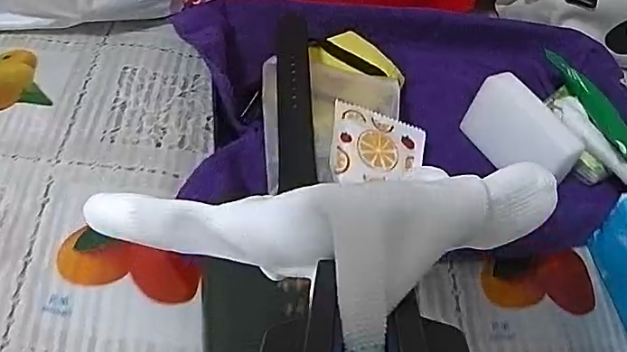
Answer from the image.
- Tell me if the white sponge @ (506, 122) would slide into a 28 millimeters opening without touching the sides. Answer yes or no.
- no
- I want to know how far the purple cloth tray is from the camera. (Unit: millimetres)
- 463 millimeters
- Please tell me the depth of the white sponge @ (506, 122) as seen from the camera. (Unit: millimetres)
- 367 millimeters
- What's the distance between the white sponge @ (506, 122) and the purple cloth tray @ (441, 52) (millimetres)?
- 117 millimeters
